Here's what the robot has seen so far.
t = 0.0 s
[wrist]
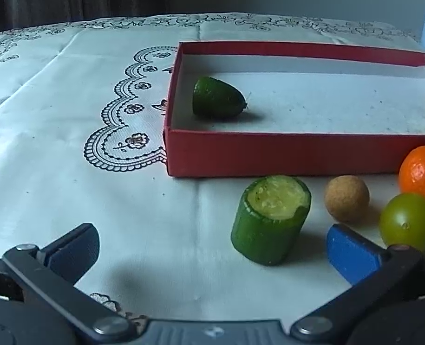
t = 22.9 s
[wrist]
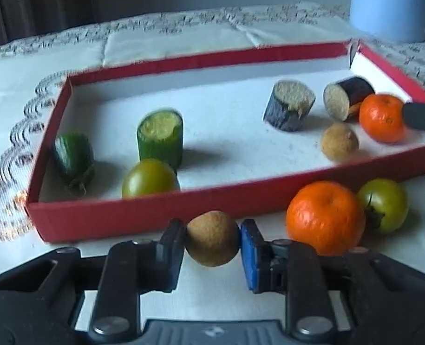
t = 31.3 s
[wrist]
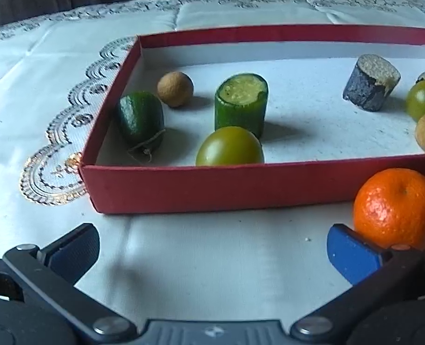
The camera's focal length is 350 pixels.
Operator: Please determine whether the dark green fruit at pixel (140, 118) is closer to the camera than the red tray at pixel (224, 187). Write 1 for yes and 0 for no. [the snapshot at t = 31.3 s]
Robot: 0
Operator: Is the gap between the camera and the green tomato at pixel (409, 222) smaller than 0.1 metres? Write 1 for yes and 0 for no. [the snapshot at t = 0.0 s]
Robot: 0
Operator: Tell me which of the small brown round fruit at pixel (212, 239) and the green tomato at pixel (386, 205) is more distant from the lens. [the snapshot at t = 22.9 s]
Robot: the green tomato
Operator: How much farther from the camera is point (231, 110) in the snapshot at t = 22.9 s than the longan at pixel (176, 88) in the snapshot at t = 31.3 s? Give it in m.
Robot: 0.066 metres
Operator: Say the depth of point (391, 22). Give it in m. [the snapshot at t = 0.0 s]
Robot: about 1.045 metres
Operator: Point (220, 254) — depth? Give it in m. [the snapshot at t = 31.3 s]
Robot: about 0.159 metres
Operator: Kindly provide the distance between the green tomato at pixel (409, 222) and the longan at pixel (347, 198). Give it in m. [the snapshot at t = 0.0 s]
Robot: about 0.038 metres
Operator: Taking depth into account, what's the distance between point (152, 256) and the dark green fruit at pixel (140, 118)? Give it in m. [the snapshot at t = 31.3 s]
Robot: about 0.084 metres
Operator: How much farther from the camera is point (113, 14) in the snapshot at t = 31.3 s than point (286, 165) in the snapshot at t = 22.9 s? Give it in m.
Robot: 0.246 metres
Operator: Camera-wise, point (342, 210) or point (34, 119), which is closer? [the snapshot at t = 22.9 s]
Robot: point (342, 210)
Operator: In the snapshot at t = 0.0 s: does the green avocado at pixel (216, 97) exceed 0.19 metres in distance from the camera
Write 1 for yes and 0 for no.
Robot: 1
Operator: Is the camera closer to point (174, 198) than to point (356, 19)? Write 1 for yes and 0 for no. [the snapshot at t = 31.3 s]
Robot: 1
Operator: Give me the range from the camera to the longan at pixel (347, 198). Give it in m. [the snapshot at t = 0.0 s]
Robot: about 0.178 metres
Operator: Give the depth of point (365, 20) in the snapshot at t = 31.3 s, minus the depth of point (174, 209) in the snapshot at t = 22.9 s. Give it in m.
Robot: 0.224 metres
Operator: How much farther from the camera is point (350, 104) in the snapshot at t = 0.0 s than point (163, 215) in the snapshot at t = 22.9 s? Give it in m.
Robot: 0.111 metres
